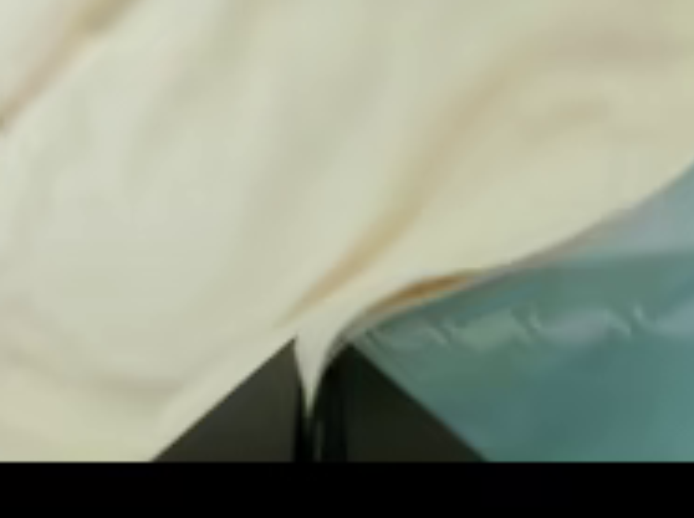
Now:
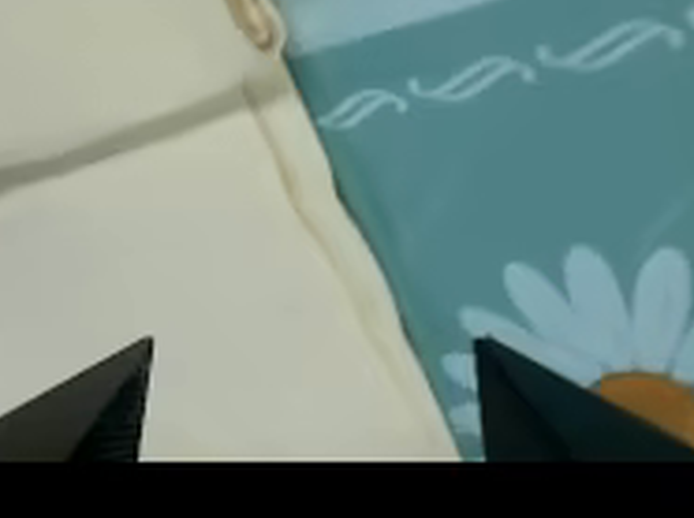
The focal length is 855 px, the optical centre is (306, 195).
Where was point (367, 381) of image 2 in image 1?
out of view
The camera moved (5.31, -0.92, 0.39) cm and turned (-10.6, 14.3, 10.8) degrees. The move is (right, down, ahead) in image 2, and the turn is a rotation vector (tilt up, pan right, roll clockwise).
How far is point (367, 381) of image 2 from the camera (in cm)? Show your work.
Same point in image 1: out of view, so can't triangulate
Depth by eye: about 29.7 cm
